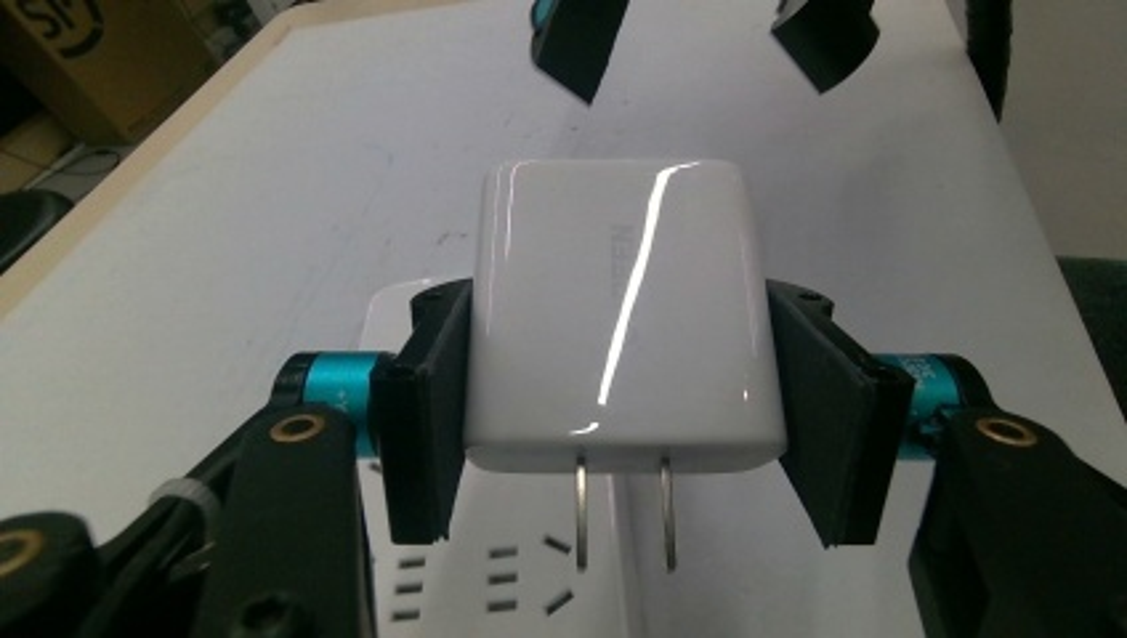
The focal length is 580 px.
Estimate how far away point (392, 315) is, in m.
0.212
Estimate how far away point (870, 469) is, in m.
0.071
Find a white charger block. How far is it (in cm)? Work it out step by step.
Location: (623, 378)
Edge pixels: (474, 316), (766, 316)
Span in the image = 766 - 474 = 292 px
Real span: about 4.6 cm
Depth = focal length * real span / span in the image = 580 * 4.6 / 292 = 9.1 cm
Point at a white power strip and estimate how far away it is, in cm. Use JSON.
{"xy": [495, 583], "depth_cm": 14.5}
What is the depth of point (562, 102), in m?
0.337
